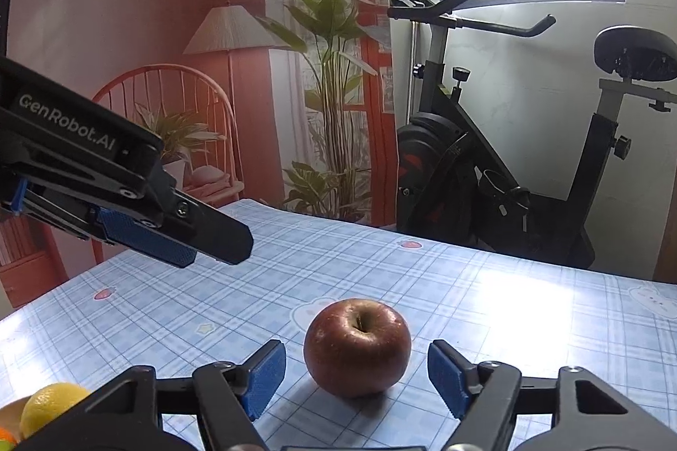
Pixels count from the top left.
Question: Can you estimate how wide the red apple near <358, 343> actually is? (Unit: m) Digits only.
Answer: 0.065

